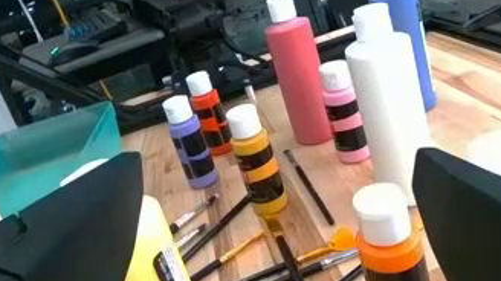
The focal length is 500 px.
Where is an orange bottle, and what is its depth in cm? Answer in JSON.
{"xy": [388, 237], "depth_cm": 24.8}
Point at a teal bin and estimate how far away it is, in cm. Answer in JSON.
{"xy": [14, 171], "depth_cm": 72.5}
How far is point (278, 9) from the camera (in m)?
0.519
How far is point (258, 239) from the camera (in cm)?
41.9
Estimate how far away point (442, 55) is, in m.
0.683
